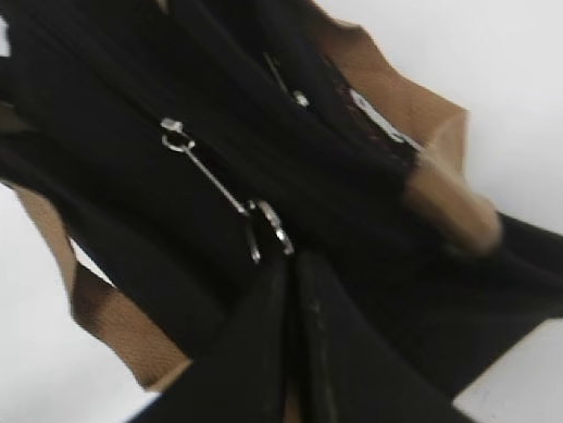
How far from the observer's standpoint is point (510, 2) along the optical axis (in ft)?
1.079

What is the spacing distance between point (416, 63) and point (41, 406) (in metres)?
0.306

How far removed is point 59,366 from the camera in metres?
0.328

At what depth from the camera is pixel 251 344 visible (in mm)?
84

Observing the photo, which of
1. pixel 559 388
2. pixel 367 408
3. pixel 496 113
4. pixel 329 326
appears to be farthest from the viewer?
pixel 496 113

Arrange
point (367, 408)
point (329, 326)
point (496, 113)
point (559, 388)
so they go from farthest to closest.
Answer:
point (496, 113)
point (559, 388)
point (329, 326)
point (367, 408)

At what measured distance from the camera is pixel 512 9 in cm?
32.8

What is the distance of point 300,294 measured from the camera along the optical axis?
0.338 feet

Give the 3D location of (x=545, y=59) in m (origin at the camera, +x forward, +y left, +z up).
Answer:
(0.319, -0.161, 0.093)

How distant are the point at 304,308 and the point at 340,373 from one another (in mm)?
23

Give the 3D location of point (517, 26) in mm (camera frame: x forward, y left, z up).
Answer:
(325, -147, 115)

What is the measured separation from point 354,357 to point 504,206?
0.256 meters

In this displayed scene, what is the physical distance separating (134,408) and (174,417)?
0.275m

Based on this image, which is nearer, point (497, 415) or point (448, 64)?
point (497, 415)

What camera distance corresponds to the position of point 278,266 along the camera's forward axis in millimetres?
112

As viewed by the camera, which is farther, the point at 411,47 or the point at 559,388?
the point at 411,47

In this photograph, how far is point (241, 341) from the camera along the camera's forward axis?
0.084 metres

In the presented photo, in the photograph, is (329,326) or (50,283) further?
(50,283)

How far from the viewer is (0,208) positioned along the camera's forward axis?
1.170 feet

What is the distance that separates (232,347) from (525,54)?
1.011 ft

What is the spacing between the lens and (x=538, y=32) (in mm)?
322

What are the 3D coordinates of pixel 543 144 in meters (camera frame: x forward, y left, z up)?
(0.309, -0.154, 0.040)

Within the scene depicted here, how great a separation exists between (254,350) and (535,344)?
25.5cm
